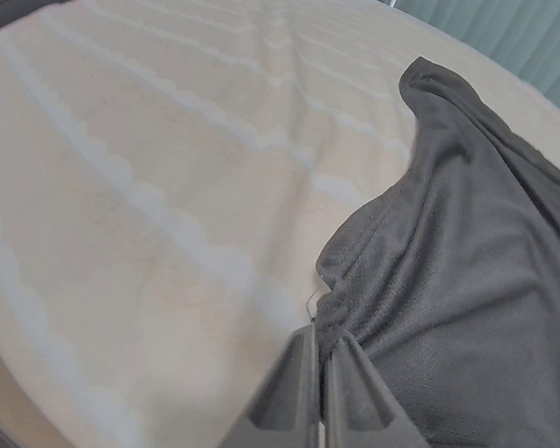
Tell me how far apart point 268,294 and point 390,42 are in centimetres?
50.6

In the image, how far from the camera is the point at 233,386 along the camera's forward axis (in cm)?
8.6

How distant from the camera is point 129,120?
15.2 cm

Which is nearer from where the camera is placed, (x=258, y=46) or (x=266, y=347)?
(x=266, y=347)

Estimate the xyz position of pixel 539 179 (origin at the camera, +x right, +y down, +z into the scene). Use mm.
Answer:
(273, -42, 179)

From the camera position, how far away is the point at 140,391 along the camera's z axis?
8.0cm

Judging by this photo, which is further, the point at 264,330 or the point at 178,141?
the point at 178,141

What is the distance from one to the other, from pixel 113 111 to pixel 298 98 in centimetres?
13.9

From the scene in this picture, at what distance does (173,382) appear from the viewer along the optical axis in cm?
8.4

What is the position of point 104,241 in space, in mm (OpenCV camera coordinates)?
(-82, 9, 108)

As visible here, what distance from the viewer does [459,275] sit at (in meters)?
0.112

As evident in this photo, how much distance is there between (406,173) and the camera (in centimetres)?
15.5

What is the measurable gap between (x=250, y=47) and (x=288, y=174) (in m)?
0.189

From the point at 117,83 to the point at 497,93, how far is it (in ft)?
2.173

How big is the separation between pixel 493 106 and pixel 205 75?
0.462m

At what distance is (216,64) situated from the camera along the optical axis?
8.13 inches

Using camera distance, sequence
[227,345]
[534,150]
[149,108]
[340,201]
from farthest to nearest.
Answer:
1. [534,150]
2. [149,108]
3. [340,201]
4. [227,345]

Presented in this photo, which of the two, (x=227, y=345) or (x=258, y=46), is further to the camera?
(x=258, y=46)

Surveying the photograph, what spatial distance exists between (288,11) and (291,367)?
1.644 ft

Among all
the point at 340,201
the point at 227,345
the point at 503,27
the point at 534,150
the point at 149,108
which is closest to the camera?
the point at 227,345

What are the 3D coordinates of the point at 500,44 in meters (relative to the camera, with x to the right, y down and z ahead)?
(1.171, -0.972, 0.831)

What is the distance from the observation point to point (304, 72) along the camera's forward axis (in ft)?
0.728

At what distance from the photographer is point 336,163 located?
0.156 metres
